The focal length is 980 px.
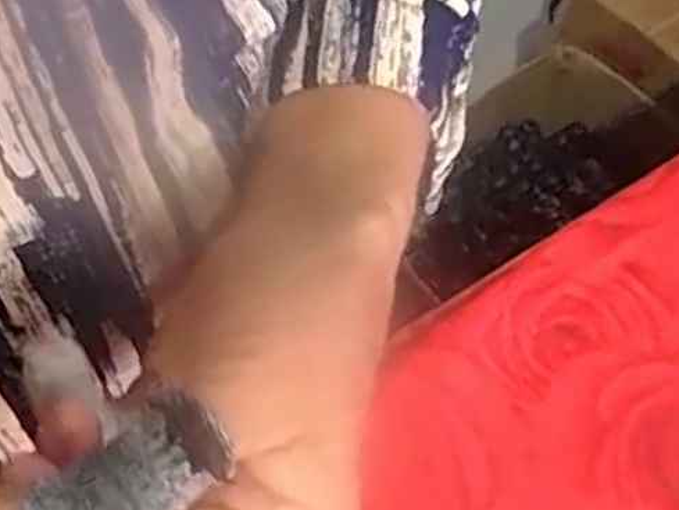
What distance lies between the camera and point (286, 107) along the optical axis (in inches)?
11.72

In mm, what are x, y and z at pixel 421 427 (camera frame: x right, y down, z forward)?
(24, 53, 299)

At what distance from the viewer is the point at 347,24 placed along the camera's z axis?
0.993 ft

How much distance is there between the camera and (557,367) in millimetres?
323

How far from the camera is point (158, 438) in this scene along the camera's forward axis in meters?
0.211

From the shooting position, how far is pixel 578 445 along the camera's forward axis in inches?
12.19

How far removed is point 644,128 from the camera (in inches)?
30.10

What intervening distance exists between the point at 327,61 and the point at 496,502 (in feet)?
0.461

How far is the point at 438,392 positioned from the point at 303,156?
8.4cm

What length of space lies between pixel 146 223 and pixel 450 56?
0.114 meters

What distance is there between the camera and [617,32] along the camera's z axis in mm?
776

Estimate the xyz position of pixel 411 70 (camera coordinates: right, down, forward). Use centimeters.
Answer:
(2.1, -5.4, 29.7)

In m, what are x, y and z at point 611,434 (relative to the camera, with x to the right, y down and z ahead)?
(0.084, 0.056, 0.313)

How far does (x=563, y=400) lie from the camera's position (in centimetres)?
31.7

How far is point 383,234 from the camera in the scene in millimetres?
261

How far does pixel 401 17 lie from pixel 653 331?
5.14 inches
